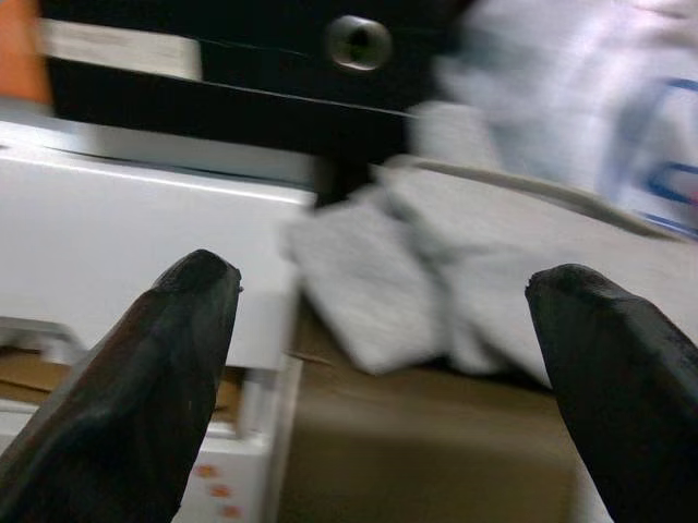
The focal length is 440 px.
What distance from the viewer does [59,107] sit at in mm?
234

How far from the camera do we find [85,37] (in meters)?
0.21

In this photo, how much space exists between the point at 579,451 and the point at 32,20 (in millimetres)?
277

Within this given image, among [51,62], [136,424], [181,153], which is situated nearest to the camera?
[136,424]

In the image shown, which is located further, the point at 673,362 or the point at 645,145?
the point at 645,145

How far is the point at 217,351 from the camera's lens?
0.09 metres

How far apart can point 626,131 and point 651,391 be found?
0.24 meters

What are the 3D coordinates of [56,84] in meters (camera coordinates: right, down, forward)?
(-0.150, -0.091, 0.227)

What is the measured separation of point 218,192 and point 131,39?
91 mm

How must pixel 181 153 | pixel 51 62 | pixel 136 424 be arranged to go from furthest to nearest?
pixel 181 153, pixel 51 62, pixel 136 424

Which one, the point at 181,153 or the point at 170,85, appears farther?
the point at 181,153

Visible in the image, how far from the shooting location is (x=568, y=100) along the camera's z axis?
25.9 cm

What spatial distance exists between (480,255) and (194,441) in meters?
0.13

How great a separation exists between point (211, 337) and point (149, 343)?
19 millimetres

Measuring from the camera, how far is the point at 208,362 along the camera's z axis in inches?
3.19

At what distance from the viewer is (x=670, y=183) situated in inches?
9.72

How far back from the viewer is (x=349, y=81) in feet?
0.77

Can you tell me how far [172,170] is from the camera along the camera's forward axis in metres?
0.27

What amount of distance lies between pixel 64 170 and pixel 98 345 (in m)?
0.24

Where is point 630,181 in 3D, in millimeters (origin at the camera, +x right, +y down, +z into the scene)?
(160, -45, 251)

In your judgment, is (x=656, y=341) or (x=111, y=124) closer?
(x=656, y=341)

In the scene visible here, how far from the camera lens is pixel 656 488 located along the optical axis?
0.208 feet

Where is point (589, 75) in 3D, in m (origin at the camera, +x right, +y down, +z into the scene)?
(0.142, -0.109, 0.259)
